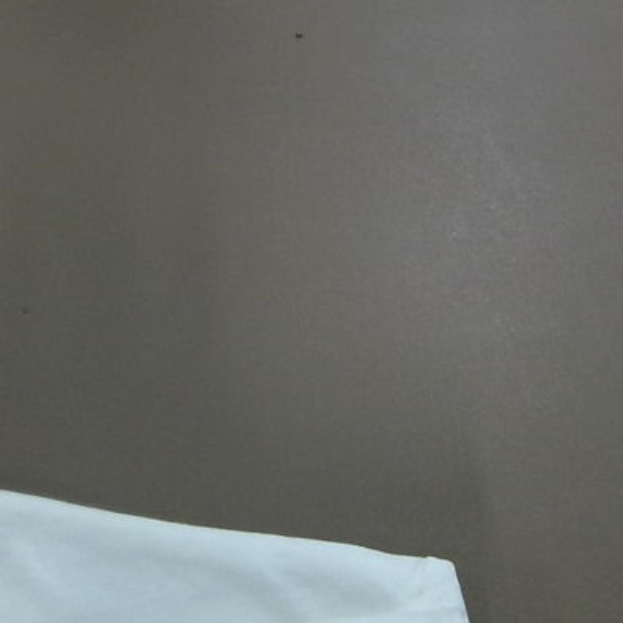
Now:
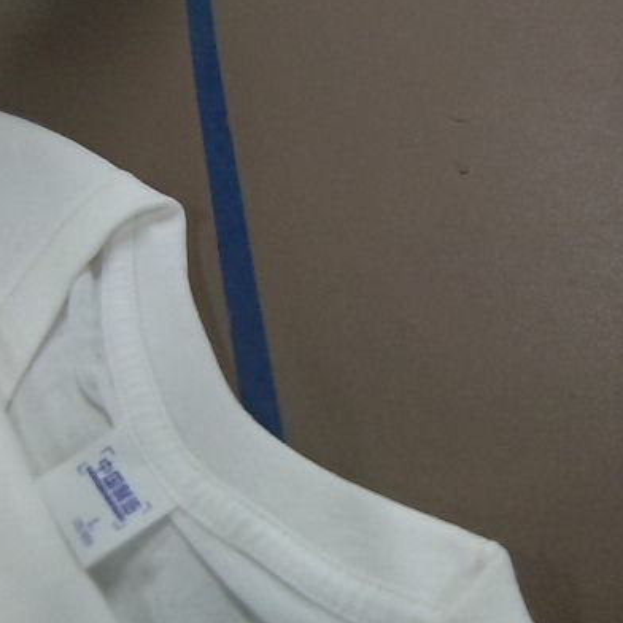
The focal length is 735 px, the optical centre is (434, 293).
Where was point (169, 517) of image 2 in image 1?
out of view
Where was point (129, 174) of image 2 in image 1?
out of view
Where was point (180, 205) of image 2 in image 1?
out of view
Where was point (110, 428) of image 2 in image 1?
out of view
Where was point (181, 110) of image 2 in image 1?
out of view
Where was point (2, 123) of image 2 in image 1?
out of view
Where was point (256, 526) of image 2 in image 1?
out of view
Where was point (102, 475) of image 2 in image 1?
out of view
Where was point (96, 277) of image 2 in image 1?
out of view
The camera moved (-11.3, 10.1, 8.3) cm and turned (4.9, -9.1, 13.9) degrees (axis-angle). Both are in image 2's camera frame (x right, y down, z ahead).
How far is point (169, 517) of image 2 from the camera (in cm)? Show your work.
In image 1: out of view, so can't triangulate
Depth by eye ~ 18.7 cm
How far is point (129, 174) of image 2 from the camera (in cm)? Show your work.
In image 1: out of view, so can't triangulate
Depth by eye ~ 25.0 cm
